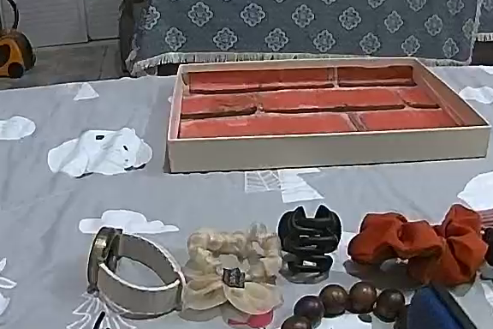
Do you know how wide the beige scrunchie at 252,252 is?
Approx. 6.4 centimeters
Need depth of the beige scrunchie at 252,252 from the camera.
Approx. 36.6 centimeters
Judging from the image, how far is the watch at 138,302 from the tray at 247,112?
Approx. 35.1 centimeters
